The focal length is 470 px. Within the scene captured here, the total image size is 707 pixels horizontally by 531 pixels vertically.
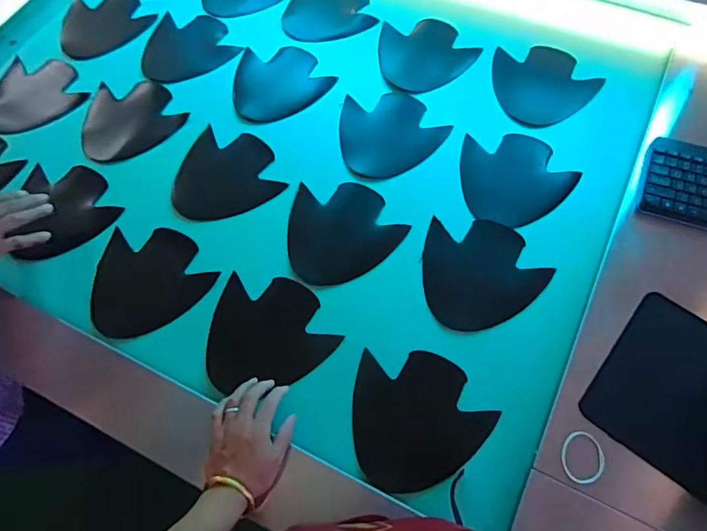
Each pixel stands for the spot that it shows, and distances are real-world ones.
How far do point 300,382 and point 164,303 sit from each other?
0.265 m

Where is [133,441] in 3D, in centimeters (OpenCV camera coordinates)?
(-50.3, 40.4, 112.9)

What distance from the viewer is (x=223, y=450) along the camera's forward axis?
0.602 metres

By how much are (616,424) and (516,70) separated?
2.116 ft

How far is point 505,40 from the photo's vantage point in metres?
0.884

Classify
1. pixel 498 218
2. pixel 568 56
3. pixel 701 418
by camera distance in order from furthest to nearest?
pixel 568 56 > pixel 498 218 > pixel 701 418

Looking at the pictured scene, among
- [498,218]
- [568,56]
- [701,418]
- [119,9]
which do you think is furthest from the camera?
[119,9]

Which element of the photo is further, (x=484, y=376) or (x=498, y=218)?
(x=498, y=218)

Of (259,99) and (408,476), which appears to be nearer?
(408,476)

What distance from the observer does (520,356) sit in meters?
0.650

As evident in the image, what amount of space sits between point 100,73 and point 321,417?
2.680 feet

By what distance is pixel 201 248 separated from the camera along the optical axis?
78.8 centimetres

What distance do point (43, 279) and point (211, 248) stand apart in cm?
25.3

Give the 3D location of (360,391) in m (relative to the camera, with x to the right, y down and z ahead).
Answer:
(0.012, 0.177, 0.661)

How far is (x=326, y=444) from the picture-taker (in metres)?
0.628

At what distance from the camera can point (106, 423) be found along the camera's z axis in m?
1.069

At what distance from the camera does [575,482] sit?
1.819 feet

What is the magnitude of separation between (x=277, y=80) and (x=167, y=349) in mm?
536

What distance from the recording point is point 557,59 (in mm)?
856

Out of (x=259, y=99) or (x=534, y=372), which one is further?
(x=259, y=99)

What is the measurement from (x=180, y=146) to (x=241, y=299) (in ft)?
1.062

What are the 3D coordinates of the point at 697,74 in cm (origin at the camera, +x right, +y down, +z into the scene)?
(72.0, -39.9, 92.3)

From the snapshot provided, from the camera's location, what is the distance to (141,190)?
84.2cm
